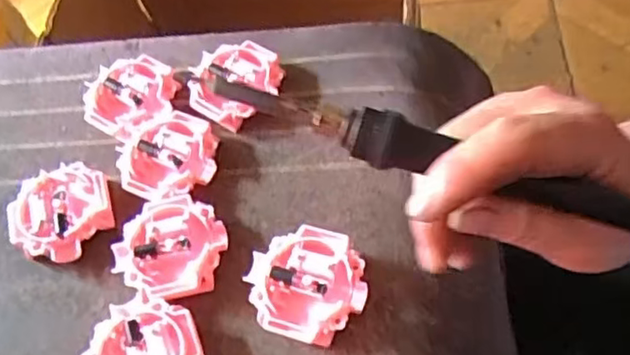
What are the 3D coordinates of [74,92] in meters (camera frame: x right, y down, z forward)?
(-0.148, -0.052, 0.393)

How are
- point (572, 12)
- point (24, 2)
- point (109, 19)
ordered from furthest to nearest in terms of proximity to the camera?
point (24, 2) > point (572, 12) > point (109, 19)

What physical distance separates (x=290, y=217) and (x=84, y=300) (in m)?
0.111

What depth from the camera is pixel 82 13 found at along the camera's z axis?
892 mm

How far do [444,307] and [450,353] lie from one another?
0.021 m

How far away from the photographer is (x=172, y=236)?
0.315 m

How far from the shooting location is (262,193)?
336 millimetres

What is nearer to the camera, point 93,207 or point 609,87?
point 93,207

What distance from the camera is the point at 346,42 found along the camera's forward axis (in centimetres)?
37.9

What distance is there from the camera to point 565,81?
4.107 ft

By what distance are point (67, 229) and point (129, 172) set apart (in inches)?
1.67

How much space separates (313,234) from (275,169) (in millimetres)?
52

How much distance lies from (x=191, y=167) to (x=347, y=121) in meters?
0.123

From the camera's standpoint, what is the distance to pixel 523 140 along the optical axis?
0.721 feet

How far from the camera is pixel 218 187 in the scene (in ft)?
1.114

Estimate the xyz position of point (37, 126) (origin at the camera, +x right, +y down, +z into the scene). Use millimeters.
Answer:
(-167, -31, 385)

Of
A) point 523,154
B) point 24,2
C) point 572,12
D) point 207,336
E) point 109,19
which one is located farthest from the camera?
point 24,2

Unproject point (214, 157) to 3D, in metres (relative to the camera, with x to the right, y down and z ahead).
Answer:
(-0.053, -0.011, 0.341)

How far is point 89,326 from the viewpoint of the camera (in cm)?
31.2

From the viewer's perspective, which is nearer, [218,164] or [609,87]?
[218,164]

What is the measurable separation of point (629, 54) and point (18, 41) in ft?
3.492

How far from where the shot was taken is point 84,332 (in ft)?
1.018

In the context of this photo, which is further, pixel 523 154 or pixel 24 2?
pixel 24 2
